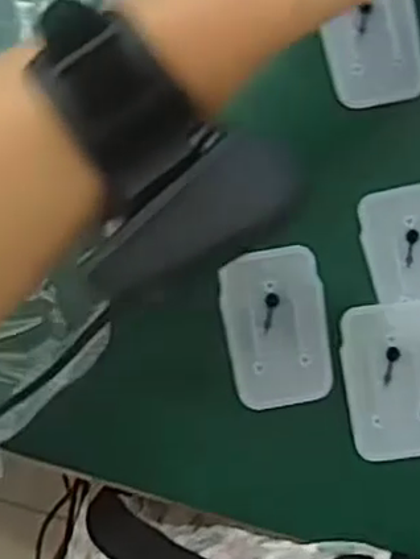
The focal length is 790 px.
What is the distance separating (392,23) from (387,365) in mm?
160

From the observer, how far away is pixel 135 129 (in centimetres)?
23.8

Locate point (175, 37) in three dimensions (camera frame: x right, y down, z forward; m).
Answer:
(-0.010, -0.071, 0.228)

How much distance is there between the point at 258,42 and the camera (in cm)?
23.2

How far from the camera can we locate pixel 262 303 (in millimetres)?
368

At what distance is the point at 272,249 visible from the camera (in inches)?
14.42

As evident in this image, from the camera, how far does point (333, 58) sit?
1.170ft

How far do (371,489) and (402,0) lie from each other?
10.41 inches

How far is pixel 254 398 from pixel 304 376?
2.5cm

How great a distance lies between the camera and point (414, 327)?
1.179 feet

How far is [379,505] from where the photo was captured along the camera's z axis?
0.446 m

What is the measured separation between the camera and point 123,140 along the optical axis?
0.238 metres

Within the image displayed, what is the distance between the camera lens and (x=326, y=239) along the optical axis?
364mm

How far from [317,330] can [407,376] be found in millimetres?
46

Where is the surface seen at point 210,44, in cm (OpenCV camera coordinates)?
(0.0, -7.0, 22.9)

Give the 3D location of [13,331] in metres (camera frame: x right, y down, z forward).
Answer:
(-0.085, 0.021, 0.374)
